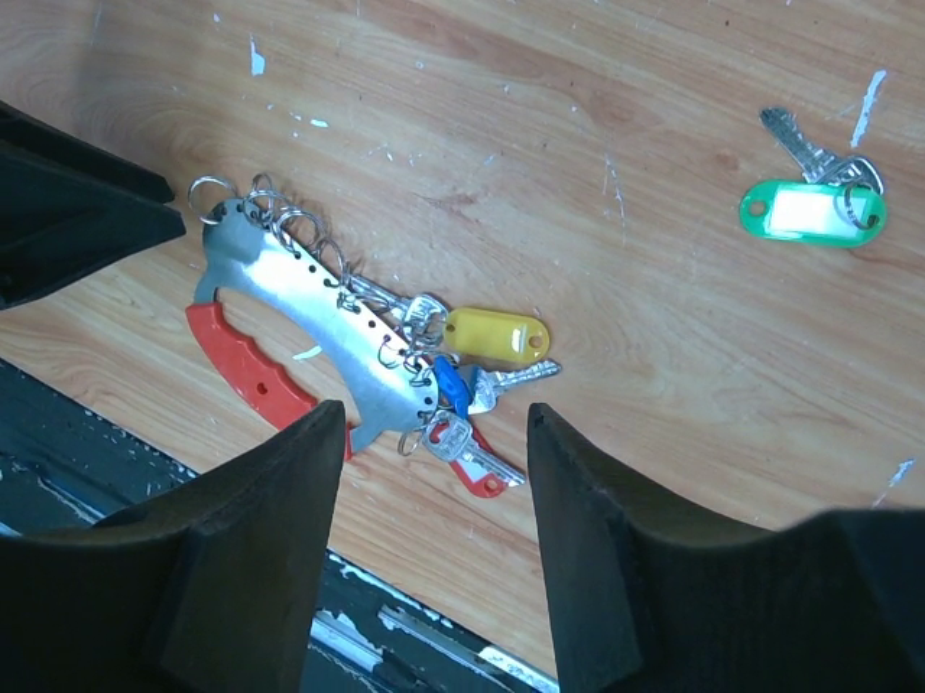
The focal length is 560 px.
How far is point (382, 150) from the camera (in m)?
0.254
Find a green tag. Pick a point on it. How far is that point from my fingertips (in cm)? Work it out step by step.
Where the fingertips would meet: pixel (433, 416), depth ≈ 14.9 cm
Green tag: pixel (782, 210), depth ≈ 21.3 cm
Forward = object depth - fingertip depth = 21.3 - 14.9 = 6.4 cm
Right of the fingertips ≈ 13.0 cm
Down from the fingertips ≈ -7.0 cm
Distance = √(forward² + right² + down²) = √(6.4² + 13.0² + (-7.0)²) = 16.1 cm
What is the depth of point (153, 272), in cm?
30.5
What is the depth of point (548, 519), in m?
0.116
